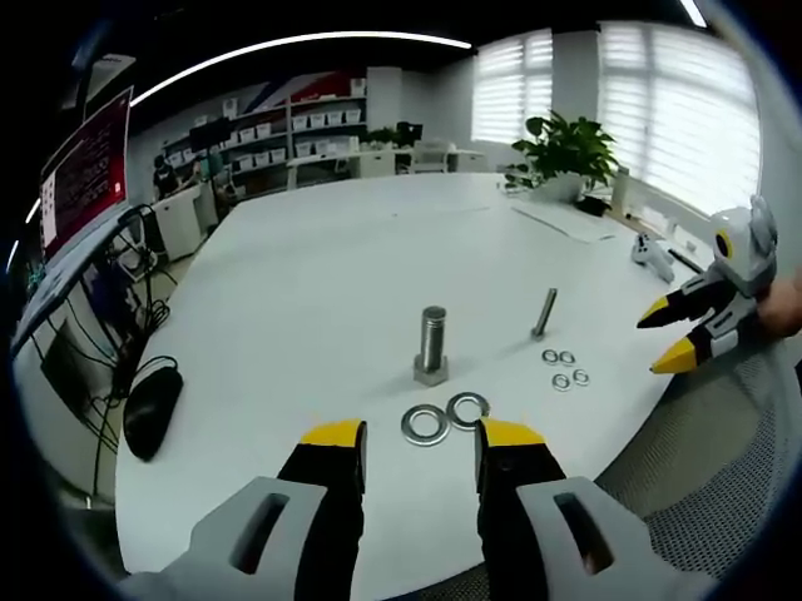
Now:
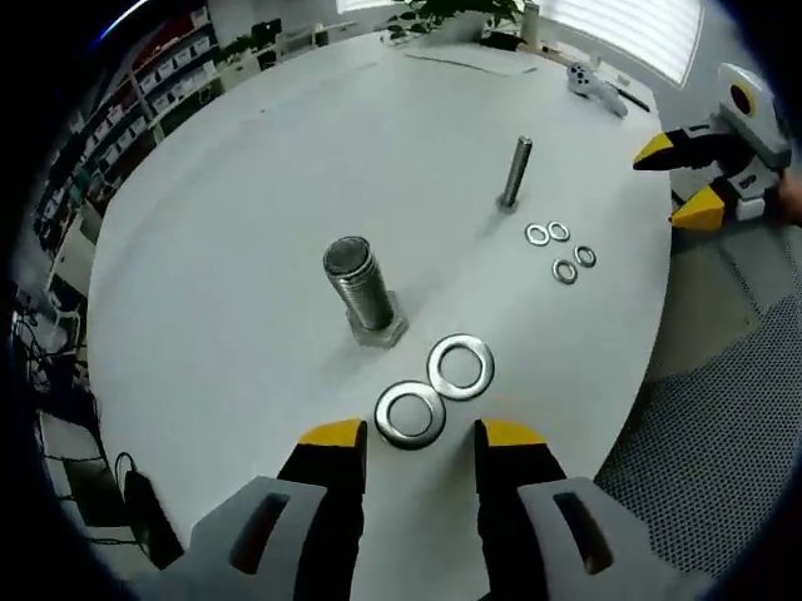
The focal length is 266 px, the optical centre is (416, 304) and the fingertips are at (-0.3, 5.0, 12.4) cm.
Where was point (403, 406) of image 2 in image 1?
[423, 419]
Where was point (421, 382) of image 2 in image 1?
[441, 410]
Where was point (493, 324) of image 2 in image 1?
[499, 397]
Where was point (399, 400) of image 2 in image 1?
[422, 414]
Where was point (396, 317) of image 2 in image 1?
[442, 369]
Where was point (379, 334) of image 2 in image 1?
[428, 373]
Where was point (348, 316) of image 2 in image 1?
[418, 351]
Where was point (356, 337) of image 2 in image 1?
[414, 370]
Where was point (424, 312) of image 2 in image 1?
[459, 377]
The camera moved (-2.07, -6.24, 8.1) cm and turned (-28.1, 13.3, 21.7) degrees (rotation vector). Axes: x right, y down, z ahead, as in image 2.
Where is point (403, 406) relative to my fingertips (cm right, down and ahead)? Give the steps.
Match in image 1: (423, 419)
Lens distortion: small
Without the rotation = (423, 419) rotated by (28.1, -13.3, -21.7) degrees = (378, 286)
Disparity in y = 286 - 406 = -120 px
Pixels from centre = 286 - 304 = -18 px
Depth = (focal length * move down - pixels from centre * move ahead) / disparity = (266 * (-6.24) - (-18) * 8.1) / (-120) = (-1659.84 - (-145.8)) / (-120) = -1514.04 / (-120) = 12.6 cm
Right of the camera: about -0.6 cm
Down from the camera: about 5.1 cm
From the fingertips = (right, down, depth) - fingertips = (-0.6, 5.1, 12.6) - (-0.3, 5.0, 12.4) = (-0.3, 0.1, 0.2) cm
Is that point where the fingertips would close? yes
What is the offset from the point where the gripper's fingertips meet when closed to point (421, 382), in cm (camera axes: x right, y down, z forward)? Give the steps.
Match in image 1: (441, 410)
Lens distortion: small
Without the rotation = (441, 410) rotated by (28.1, -13.3, -21.7) degrees = (391, 272)
Disparity in y = 272 - 382 = -110 px
Pixels from centre = 272 - 304 = -32 px
Depth = (focal length * move down - pixels from centre * move ahead) / disparity = (266 * (-6.24) - (-32) * 8.1) / (-110) = (-1659.84 - (-259.2)) / (-110) = -1400.64 / (-110) = 12.7 cm
Right of the camera = (x - centre x) * depth / focal length = (421 - 416) * 12.7 / 266 = 0.2 cm
Down from the camera = (y - centre y) * depth / focal length = (382 - 304) * 12.7 / 266 = 3.7 cm
From the fingertips = (right, down, depth) - fingertips = (0.2, 3.7, 12.7) - (-0.3, 5.0, 12.4) = (0.5, -1.3, 0.3) cm
Is that point where the fingertips would close? maybe
